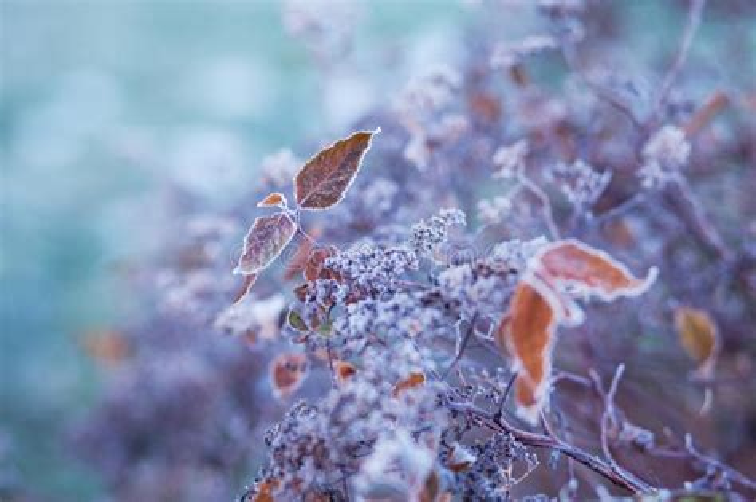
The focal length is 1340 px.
(1) How far is the frost-covered leaf located at (530,346) to the twig located at (560,447) in cm? Reply in plain English.
Solution: Just about 4.5 centimeters.
(2) please estimate depth for the surface at (389,260)
Report lengths in cm. Reply in plain English.
Solution: About 36.5 centimeters.
(3) How far are the surface at (389,260) and the surface at (273,176) from each other in cm? Reply in plain English.
Solution: Just about 13.3 centimeters.
(4) Estimate the camera's range to the frost-covered leaf located at (530,346). Report lengths in cm. Reply in plain English.
Solution: About 33.3 centimeters from the camera.
(5) I'd like the distance from the camera to the twig located at (560,447). Report lengths in cm. Reply in plain English.
Solution: 36.4 centimeters from the camera.
(6) Can you tell if the surface at (273,176) is closer to the camera than the surface at (444,400)?
Solution: Nope
(7) Estimate the camera's range to the surface at (479,295). Report lengths in cm. Reply in plain English.
Solution: 33.4 centimeters from the camera.
